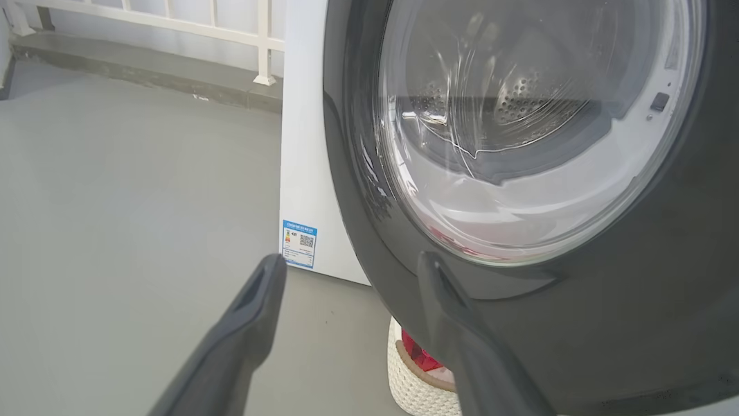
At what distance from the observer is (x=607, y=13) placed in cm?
39.2

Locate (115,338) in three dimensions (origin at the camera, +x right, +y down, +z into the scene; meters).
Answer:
(-0.410, 0.212, 0.508)

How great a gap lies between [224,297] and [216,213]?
0.26 metres

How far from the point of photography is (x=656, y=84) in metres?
0.42

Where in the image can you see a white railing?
(212, 7)

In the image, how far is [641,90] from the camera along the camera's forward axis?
1.404 ft

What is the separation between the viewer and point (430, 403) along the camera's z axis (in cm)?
45.7

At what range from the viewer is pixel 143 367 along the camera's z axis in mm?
483

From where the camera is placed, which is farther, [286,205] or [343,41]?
[286,205]

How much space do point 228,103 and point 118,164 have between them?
1.567ft

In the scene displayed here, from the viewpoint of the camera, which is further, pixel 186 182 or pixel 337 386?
pixel 186 182

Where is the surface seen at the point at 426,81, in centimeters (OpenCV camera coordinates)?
(7.9, -17.6, 47.0)

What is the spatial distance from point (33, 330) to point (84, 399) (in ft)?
0.55

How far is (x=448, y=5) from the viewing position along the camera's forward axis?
417 millimetres

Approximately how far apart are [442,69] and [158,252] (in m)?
0.64

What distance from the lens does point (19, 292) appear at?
53.1cm

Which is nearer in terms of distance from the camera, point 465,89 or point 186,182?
point 465,89

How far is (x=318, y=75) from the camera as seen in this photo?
458mm
